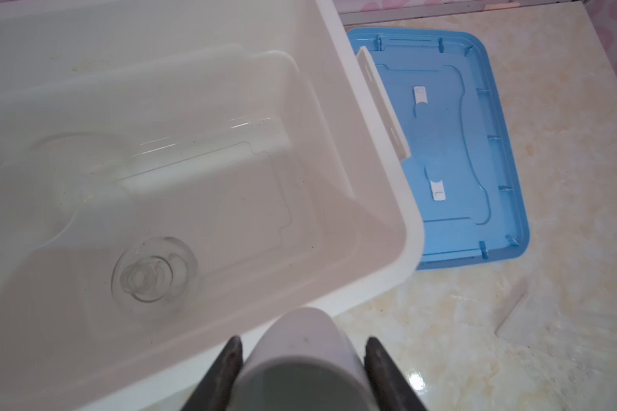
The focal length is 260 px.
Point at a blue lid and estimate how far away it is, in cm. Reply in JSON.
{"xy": [433, 67], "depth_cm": 40.6}
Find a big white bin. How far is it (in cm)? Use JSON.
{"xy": [195, 81], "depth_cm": 24.3}
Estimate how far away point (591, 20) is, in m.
0.53
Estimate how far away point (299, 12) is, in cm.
20.7
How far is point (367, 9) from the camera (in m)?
0.44
